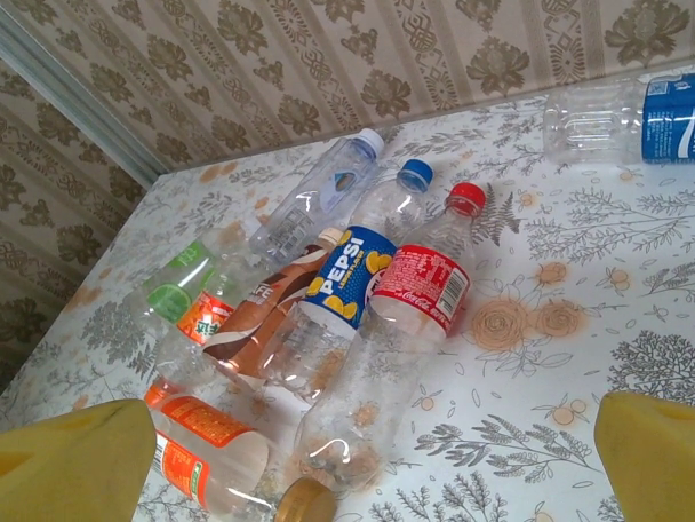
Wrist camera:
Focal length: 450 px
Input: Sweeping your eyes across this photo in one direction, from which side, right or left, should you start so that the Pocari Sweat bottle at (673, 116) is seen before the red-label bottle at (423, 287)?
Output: right
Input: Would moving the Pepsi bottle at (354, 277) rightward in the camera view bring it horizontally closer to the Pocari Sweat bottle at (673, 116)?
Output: yes
